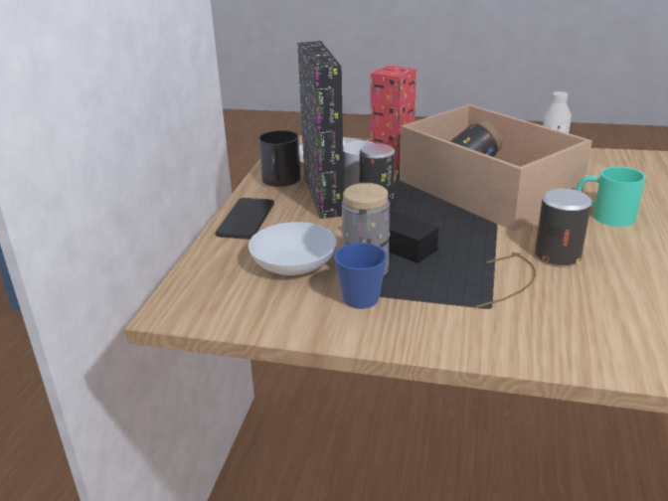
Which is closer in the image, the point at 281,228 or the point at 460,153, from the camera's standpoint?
the point at 281,228

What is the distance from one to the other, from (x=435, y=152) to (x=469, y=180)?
94 millimetres

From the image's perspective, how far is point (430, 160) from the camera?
1.342 m

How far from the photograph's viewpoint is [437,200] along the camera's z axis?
4.428 ft

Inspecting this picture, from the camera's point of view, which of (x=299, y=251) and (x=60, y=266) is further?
(x=299, y=251)

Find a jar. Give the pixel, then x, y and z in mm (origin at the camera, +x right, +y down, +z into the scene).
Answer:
(366, 217), at (49, -51, 1030)

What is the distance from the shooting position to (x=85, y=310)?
1.159 meters

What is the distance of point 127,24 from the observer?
3.999ft

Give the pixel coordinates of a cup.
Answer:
(360, 280)

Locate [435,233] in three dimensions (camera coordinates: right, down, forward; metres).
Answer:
(0.173, -0.030, 1.155)

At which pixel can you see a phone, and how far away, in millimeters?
[245,218], 1288 millimeters

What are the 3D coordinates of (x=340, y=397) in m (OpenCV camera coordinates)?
(0.021, 0.477, 2.193)

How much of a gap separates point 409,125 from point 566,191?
0.383m

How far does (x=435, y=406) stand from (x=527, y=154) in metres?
1.024

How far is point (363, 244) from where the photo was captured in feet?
3.434

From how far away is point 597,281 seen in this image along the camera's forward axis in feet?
3.549

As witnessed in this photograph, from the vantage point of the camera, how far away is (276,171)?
4.631ft

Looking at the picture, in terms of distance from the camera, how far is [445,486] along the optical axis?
187.6 cm

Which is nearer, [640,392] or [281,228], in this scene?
[640,392]

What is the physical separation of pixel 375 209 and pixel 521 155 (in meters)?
0.513
